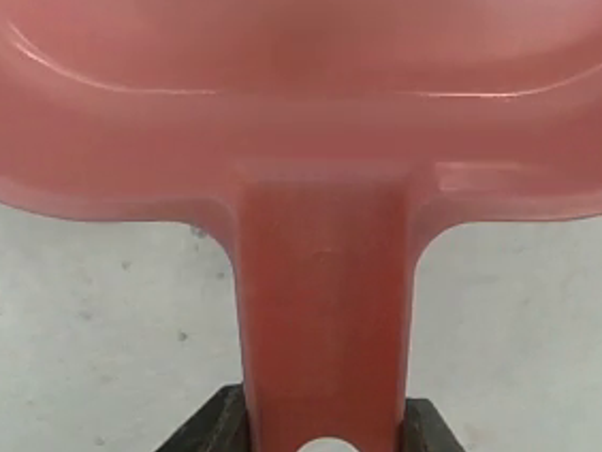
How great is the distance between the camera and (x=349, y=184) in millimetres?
121

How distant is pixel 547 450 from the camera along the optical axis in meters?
0.262

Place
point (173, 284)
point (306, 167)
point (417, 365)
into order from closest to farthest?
point (306, 167) < point (173, 284) < point (417, 365)

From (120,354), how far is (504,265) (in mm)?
108

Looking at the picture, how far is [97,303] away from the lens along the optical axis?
219 millimetres

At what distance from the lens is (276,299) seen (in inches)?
4.93

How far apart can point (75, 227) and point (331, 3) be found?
0.101m

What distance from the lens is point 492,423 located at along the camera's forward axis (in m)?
0.254

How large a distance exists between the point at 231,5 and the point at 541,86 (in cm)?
5.2

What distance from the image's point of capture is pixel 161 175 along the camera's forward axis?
12.5 centimetres

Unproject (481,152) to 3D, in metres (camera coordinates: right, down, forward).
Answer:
(0.028, -0.011, 0.128)

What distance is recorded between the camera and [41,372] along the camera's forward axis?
0.223 metres

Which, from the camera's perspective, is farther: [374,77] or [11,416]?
[11,416]

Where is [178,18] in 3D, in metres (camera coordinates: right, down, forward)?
(-0.019, -0.033, 0.140)

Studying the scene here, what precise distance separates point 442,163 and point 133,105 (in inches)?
2.01

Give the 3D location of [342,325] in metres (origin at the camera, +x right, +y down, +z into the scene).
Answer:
(0.006, 0.015, 0.126)

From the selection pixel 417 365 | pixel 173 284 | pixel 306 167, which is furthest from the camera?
pixel 417 365

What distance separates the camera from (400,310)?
125mm

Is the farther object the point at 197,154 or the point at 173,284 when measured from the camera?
the point at 173,284

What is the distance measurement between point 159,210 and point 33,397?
0.417ft

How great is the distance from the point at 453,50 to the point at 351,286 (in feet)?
0.146

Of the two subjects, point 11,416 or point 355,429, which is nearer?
point 355,429

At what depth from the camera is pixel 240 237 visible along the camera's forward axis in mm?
122
